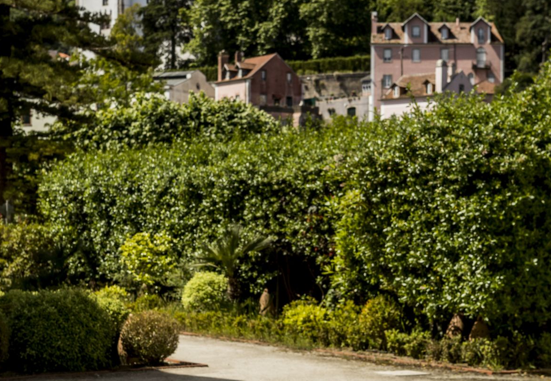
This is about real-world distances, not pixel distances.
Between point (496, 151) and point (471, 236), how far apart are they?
3.96 feet

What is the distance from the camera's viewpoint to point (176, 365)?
11575mm

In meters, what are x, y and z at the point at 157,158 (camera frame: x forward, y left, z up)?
(19.71, 2.56, 0.70)

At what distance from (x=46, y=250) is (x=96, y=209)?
9.14 feet

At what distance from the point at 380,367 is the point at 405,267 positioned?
1666 millimetres

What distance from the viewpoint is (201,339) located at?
48.4 feet

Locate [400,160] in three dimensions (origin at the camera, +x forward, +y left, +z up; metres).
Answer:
(13.19, -1.82, 0.44)

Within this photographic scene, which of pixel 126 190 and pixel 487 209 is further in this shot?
pixel 126 190

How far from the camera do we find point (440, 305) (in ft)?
41.4

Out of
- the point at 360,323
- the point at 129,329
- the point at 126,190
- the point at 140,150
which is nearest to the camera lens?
the point at 129,329

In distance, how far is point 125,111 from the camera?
25.9 m

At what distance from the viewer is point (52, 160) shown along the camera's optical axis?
24520 millimetres

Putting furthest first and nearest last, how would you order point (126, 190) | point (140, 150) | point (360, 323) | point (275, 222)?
point (140, 150) → point (126, 190) → point (275, 222) → point (360, 323)

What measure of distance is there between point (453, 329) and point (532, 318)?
1203mm

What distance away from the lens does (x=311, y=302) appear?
50.1 feet

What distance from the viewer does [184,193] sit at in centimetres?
1806

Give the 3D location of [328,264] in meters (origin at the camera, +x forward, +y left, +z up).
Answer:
(15.27, -0.90, -1.25)

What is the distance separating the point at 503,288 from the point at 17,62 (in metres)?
14.5

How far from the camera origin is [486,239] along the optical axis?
12084 millimetres

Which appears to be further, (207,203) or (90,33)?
(90,33)

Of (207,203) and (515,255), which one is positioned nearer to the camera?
(515,255)

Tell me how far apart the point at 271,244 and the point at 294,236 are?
0.54 m

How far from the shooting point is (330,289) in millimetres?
14737
